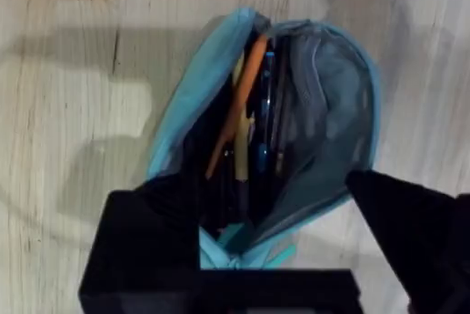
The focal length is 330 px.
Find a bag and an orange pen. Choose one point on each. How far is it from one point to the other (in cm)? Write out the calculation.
Bag: pixel (331, 86), depth ≈ 22.6 cm
Orange pen: pixel (258, 49), depth ≈ 23.9 cm
Gap in the image plane ≈ 5.5 cm
Depth gap = 23.9 - 22.6 = 1.3 cm
Distance = √(gap in the image plane² + depth gap²) = √(5.5² + 1.3²) = 5.7 cm
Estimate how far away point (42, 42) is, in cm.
25.0
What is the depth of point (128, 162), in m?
0.275
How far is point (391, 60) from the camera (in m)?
0.295
